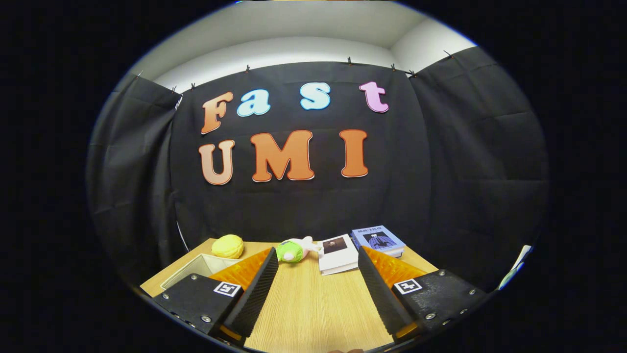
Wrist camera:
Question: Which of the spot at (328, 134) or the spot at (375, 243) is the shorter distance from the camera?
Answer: the spot at (375, 243)

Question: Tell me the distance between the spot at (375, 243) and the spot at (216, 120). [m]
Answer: around 1.228m

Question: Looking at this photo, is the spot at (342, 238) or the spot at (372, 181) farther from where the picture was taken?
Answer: the spot at (372, 181)

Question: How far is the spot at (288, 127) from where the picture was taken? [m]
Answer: around 0.861m

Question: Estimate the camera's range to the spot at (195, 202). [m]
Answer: around 0.880m

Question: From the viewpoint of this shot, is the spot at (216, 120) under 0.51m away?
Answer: no

